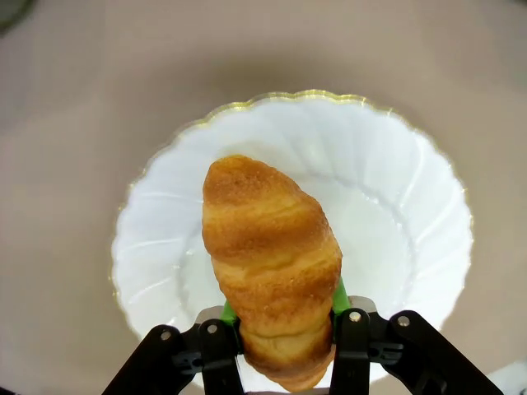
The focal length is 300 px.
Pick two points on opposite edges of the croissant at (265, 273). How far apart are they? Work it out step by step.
Real size: about 4.7 cm
Edges: (221, 289), (338, 247)
Size in pixels = sqrt((338 - 221)^2 + (289 - 247)^2) = 124 px
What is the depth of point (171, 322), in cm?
17.7
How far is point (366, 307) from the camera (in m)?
0.114
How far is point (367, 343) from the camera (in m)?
0.086
